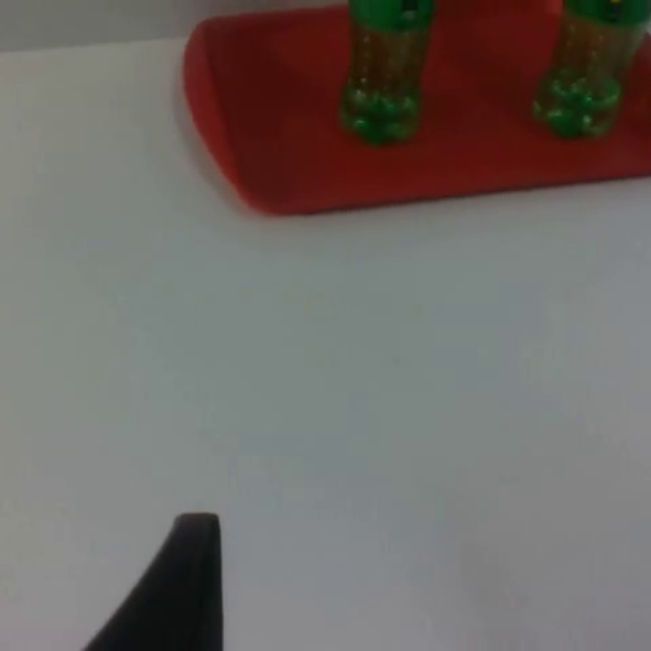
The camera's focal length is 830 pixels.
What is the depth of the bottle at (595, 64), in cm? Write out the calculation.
True size ≈ 5.3 cm
Endpoints: (555, 52), (625, 74)
Size in pixels = √((625 - 555)² + (74 - 52)²) = 73 px
Depth = focal length × true size / size in pixels = 830 × 5.3 / 73 = 60.3 cm
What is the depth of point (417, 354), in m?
0.509
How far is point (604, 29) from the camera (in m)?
0.583
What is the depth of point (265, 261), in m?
0.560
